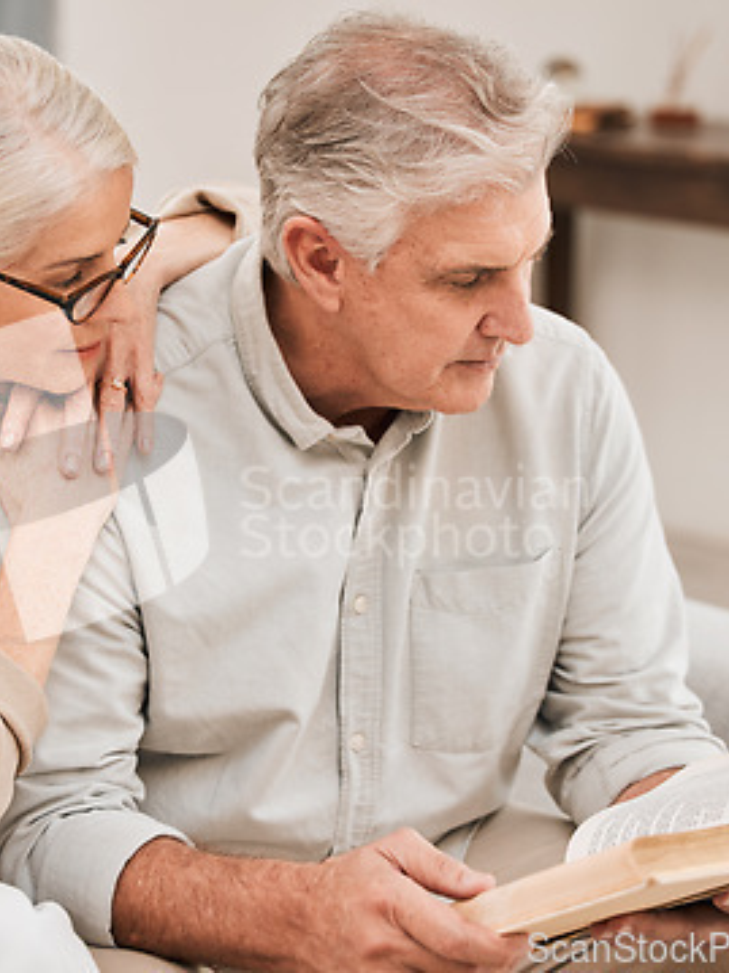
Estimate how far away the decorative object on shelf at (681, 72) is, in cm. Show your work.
Edge pixels: (698, 29), (683, 131)
Actual size ≈ 21.2 cm
Apparent size = √((698 − 683)² + (131 − 29)²) = 103 px
Focal length ≈ 1690 px
Depth = focal length × actual size / apparent size = 1690 × 21.2 / 103 = 347.8 cm
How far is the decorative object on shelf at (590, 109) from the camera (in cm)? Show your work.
Edge pixels: (546, 60), (624, 130)
Actual size ≈ 21.0 cm
Apparent size = √((624 − 546)² + (130 − 60)²) = 105 px
Depth = focal length × actual size / apparent size = 1690 × 21.0 / 105 = 338.0 cm
